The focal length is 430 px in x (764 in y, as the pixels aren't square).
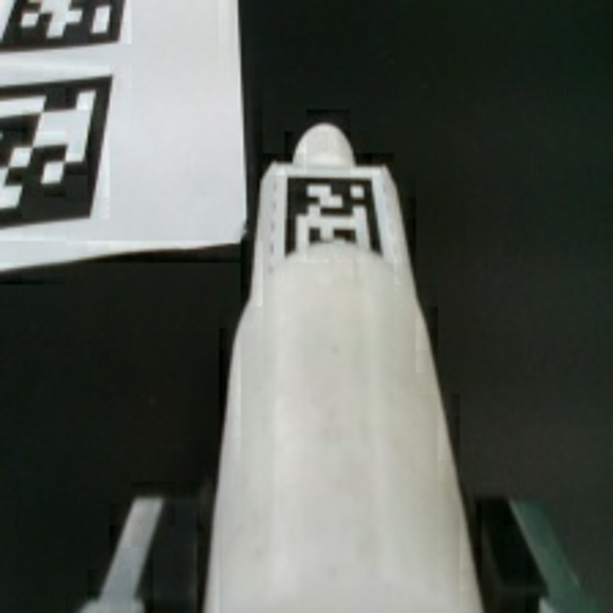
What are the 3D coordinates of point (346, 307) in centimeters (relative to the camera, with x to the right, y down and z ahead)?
(0.6, 0.1, 6.9)

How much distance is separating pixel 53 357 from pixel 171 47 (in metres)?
0.090

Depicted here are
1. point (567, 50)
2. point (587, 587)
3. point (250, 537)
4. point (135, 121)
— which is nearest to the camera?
point (250, 537)

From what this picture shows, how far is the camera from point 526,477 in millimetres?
107

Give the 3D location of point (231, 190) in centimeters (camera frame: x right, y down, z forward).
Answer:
(-2.7, -2.1, 14.4)

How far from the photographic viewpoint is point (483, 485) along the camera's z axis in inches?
4.16

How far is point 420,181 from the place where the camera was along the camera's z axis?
0.492 ft

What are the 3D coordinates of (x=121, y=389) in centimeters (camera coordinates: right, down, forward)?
(-4.9, 1.3, 11.3)

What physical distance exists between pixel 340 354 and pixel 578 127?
0.481ft

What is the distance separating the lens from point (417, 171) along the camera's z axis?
0.152 metres

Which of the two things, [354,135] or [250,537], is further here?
[354,135]

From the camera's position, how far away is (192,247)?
0.438 ft

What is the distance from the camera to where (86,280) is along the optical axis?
0.127 meters

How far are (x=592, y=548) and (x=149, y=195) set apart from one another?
13.5cm

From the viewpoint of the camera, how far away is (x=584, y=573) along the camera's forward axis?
0.098 meters

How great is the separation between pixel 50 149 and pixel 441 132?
5.45 inches

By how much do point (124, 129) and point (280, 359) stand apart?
11.8cm

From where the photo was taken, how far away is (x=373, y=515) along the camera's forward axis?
0.046 metres

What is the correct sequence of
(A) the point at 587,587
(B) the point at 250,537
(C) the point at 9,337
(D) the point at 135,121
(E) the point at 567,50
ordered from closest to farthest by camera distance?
(B) the point at 250,537, (A) the point at 587,587, (C) the point at 9,337, (D) the point at 135,121, (E) the point at 567,50

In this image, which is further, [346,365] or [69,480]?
[69,480]

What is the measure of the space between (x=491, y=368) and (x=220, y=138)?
9.9 cm

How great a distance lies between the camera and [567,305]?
0.425ft

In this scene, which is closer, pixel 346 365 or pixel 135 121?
pixel 346 365
